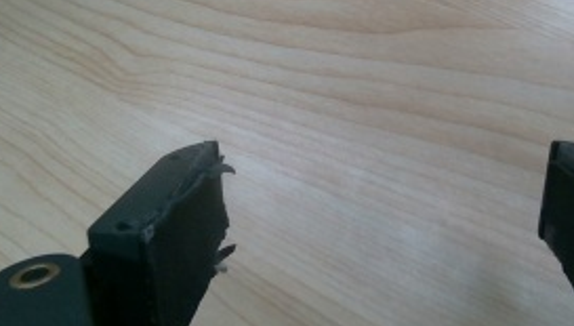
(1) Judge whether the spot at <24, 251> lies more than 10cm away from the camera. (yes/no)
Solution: Yes
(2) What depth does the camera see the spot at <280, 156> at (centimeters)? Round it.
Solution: 15cm
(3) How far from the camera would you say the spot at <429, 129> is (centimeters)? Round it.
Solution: 14cm
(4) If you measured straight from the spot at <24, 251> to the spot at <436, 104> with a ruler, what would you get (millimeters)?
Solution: 135mm
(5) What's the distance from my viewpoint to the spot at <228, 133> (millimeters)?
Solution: 154mm
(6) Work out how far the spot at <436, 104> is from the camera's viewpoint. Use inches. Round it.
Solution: 6in
